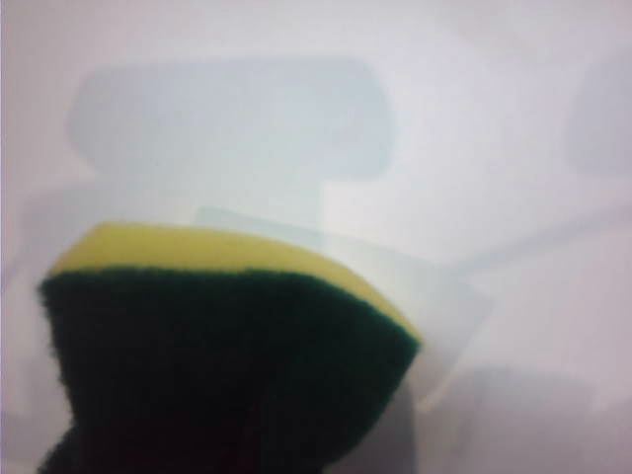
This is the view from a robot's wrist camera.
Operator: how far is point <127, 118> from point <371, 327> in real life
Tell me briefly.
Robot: Best guess: 83 mm.
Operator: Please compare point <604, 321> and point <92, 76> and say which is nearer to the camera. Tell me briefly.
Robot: Looks like point <604, 321>.
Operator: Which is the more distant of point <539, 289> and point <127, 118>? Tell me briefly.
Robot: That would be point <127, 118>.
